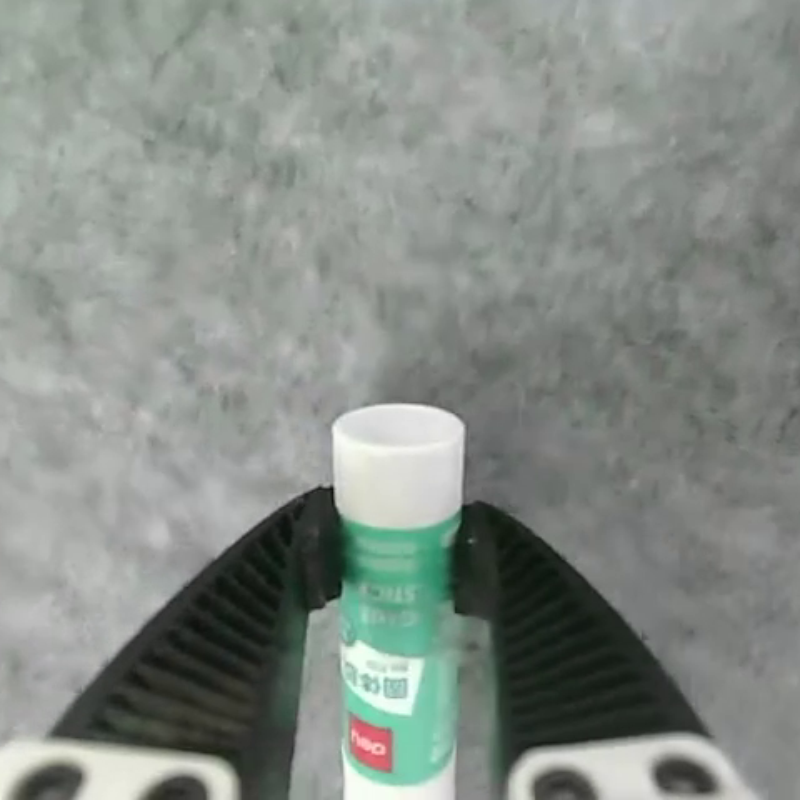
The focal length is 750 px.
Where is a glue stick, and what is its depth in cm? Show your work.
Pixel: (397, 454)
Edge pixels: (340, 601), (452, 601)
Apparent size = 452 - 340 = 112 px
Physical size ~ 1.8 cm
Distance = focal length * physical size / apparent size = 750 * 1.8 / 112 = 12.1 cm
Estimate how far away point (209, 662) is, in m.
0.09
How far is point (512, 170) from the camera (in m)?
0.12
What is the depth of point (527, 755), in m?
0.08
